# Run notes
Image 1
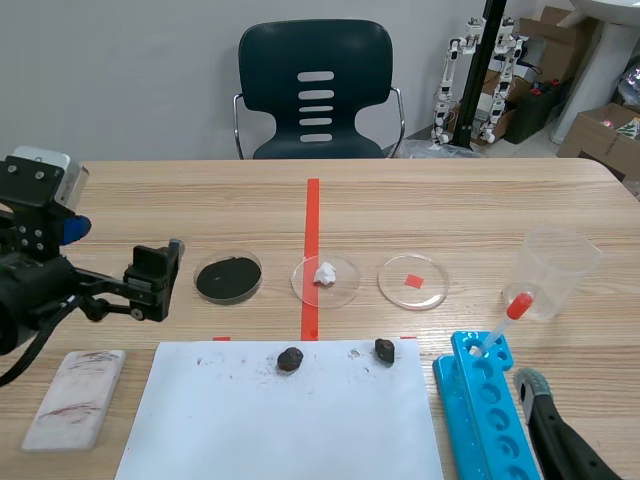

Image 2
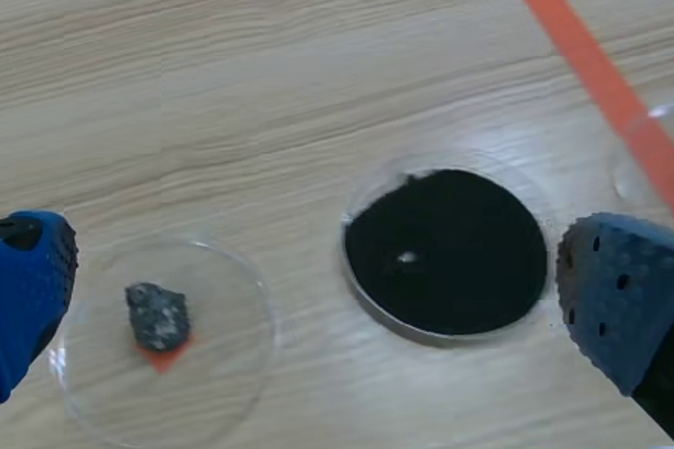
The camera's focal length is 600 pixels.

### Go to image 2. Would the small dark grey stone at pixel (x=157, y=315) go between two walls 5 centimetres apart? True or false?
true

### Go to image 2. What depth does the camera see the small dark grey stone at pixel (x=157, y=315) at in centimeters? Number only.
23.7

